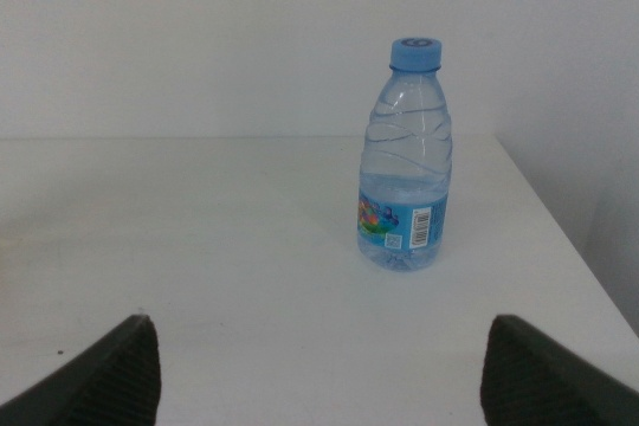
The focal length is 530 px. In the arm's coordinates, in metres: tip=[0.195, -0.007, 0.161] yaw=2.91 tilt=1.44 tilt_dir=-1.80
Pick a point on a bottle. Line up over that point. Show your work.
Bottle: at (405, 169)
Spot straight below the gripper: below the picture
Error right in the picture ~ 0.069 m
Error up in the picture ~ 0.243 m
Picture right, in the arm's axes = (cos(yaw), sin(yaw)) = (cos(2.91), sin(2.91)) = (-0.973, 0.230)
Picture up, in the arm's axes = (-sin(yaw), cos(yaw)) = (-0.230, -0.973)
Move = error right * picture right + error up * picture up = 0.069 * (-0.973, 0.230) + 0.243 * (-0.230, -0.973) = (-0.123, -0.221) m
Goal = tip + move = (0.195, -0.007) + (-0.123, -0.221) = (0.072, -0.228) m
Distance to move = sqrt((-0.123)**2 + (-0.221)**2) = 0.253 m
Already lined up (within 0.02 m)? 0.253 >= 0.02, so no
